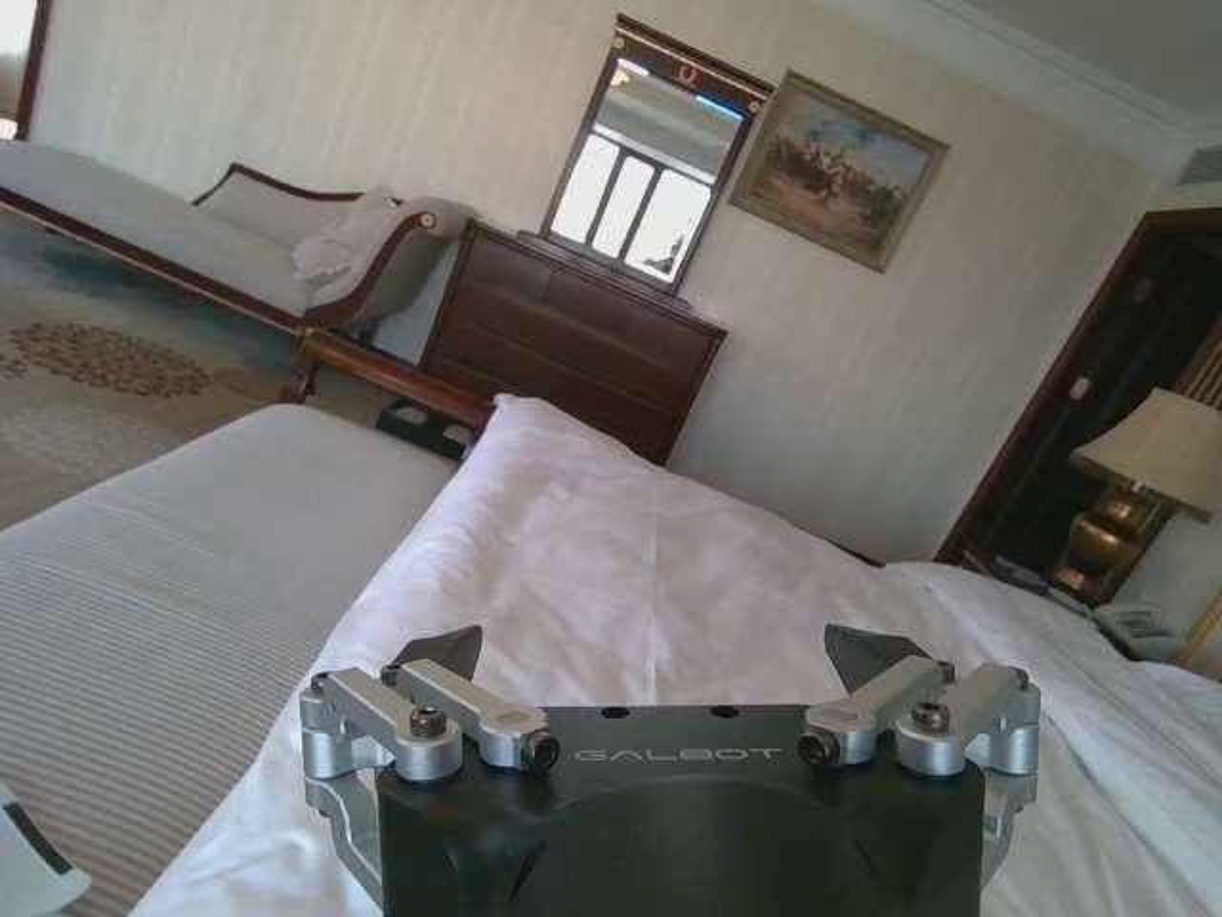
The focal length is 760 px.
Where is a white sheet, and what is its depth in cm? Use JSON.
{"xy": [621, 583], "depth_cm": 106.9}
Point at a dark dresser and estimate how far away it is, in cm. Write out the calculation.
Pixel: (537, 319)
Endpoints: (448, 294), (698, 388)
Apparent size = √((698 − 448)² + (388 − 294)²) = 267 px
Actual size ≈ 112.4 cm
Depth = focal length × actual size ÷ apparent size = 760 × 112.4 ÷ 267 = 319.9 cm
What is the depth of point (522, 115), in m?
3.369
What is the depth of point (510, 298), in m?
3.134
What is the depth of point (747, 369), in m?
3.670
